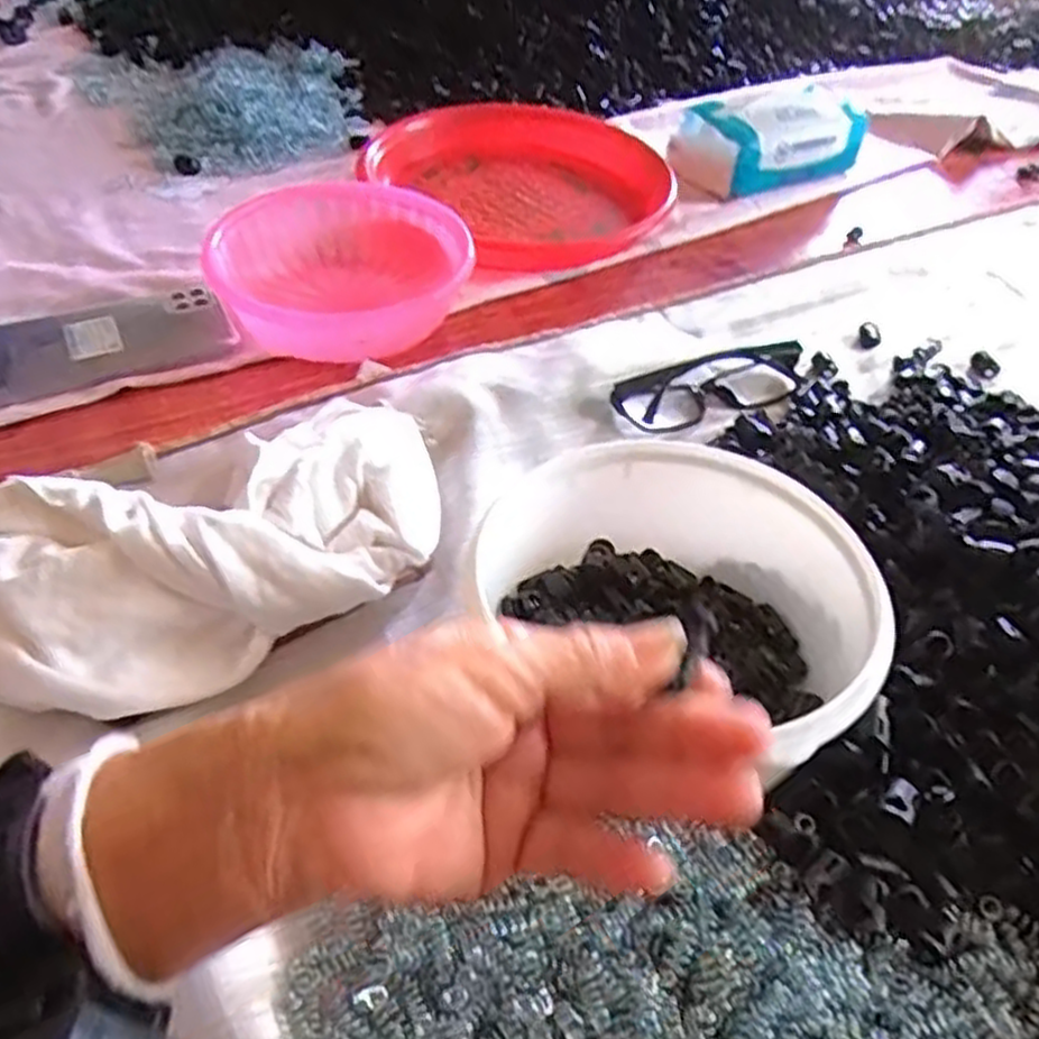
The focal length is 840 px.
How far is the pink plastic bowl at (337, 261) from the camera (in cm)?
58.9
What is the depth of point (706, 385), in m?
0.513
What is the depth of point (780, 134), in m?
0.721
